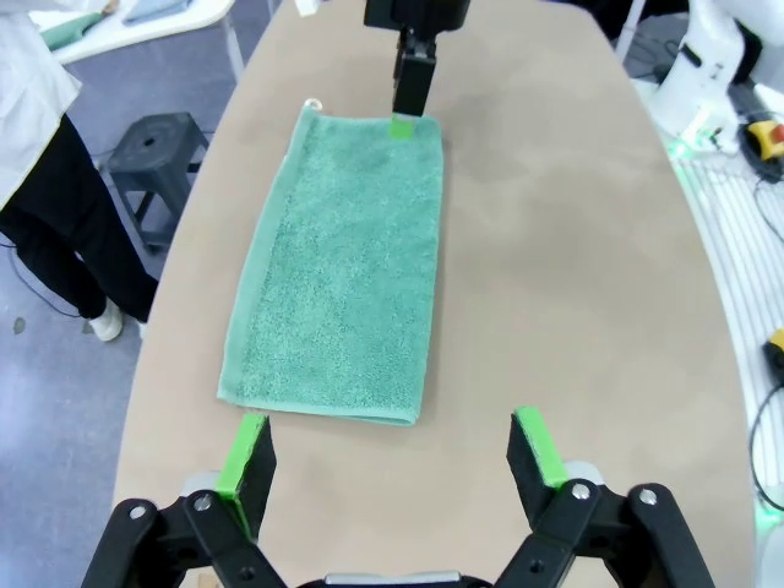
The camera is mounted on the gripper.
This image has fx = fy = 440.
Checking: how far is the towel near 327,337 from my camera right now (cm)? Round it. 38 cm
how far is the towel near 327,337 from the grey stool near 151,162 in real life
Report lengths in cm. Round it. 111 cm
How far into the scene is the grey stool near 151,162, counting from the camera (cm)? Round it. 115 cm
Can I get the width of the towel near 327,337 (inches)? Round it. 7 in
